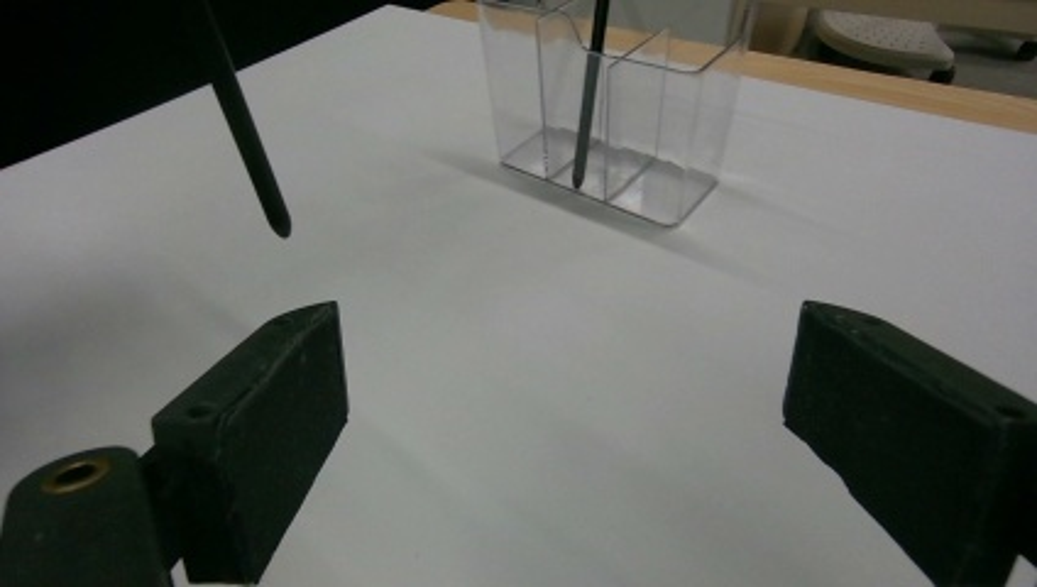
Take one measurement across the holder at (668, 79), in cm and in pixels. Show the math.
True size ~ 13.1 cm
Edges: (493, 104), (730, 119)
Apparent size = sqrt((730 - 493)**2 + (119 - 104)**2) = 237 px
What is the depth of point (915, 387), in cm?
6.9
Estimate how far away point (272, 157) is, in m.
0.379
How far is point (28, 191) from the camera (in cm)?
37.5
